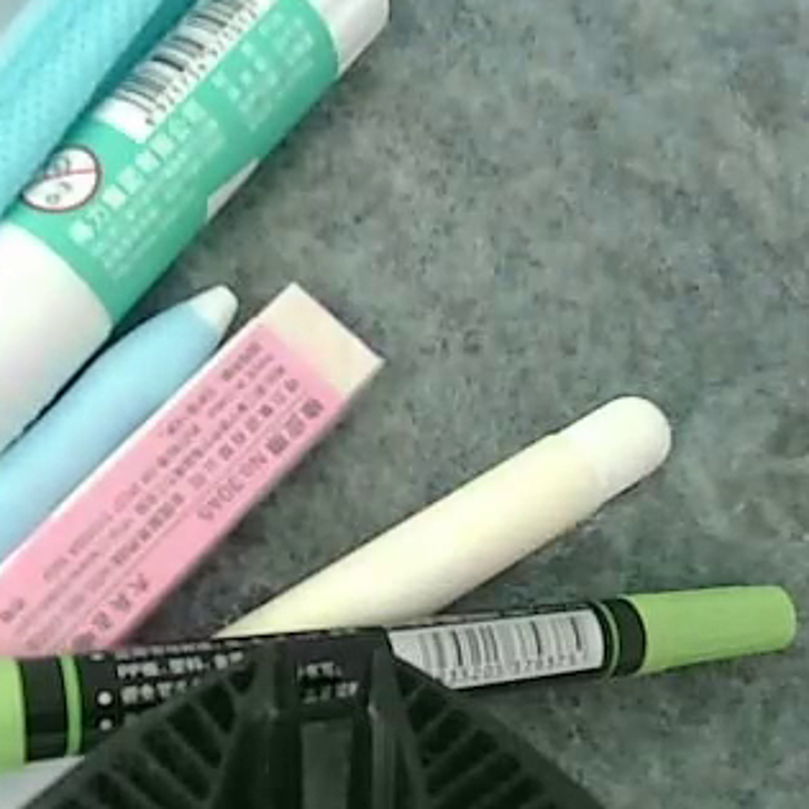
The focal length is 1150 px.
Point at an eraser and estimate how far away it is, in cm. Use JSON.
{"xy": [170, 505], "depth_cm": 13.8}
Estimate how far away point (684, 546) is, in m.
0.17
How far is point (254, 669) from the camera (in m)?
0.12
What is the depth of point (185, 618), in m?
0.15
